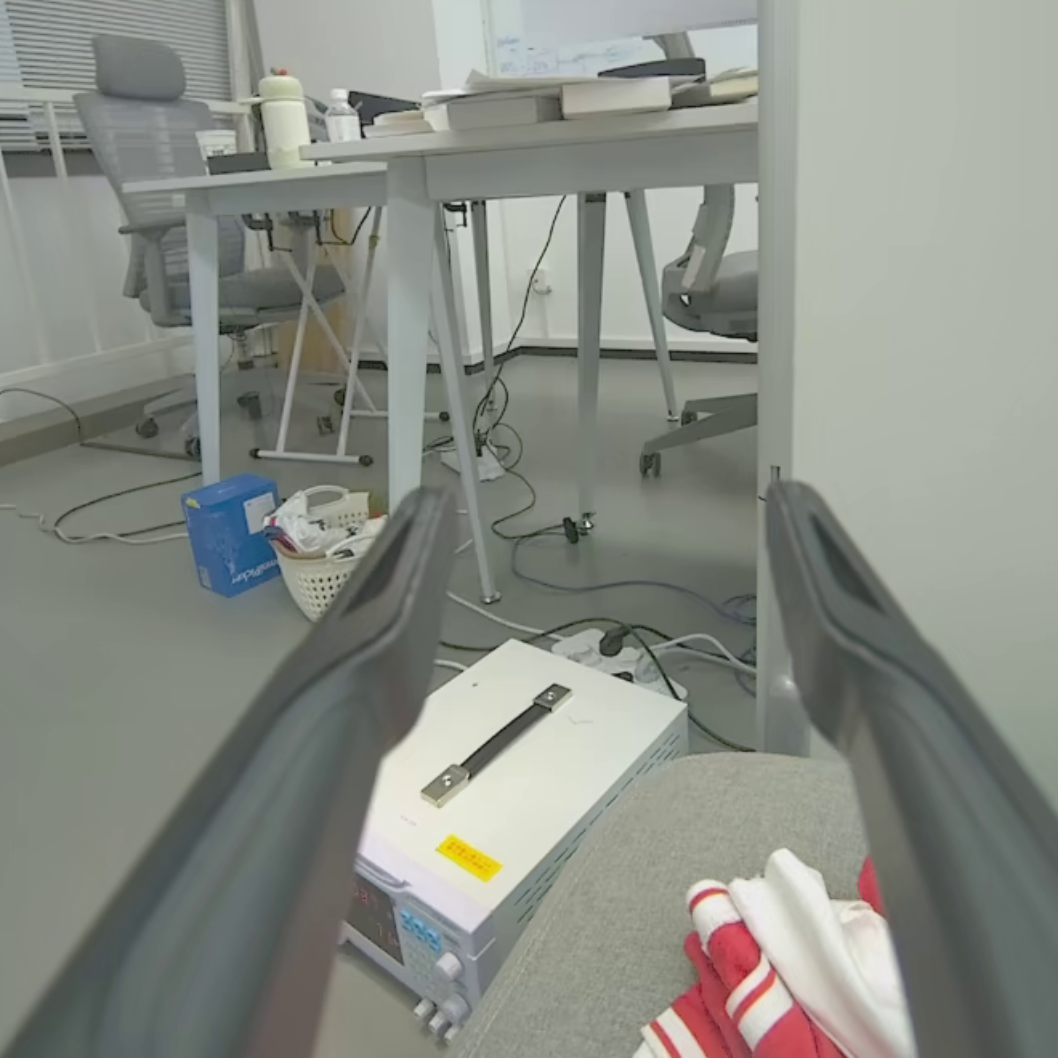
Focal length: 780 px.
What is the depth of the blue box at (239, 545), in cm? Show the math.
Actual size ≈ 21.3 cm
Edges: (223, 480), (250, 587)
Size in the image = sqrt((250 - 223)^2 + (587 - 480)^2) = 110 px
Distance from the camera = focal length * actual size / size in the image = 780 * 21.3 / 110 = 151.0 cm
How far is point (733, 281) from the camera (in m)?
1.846
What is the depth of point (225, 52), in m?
2.900
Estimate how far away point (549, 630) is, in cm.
129.6
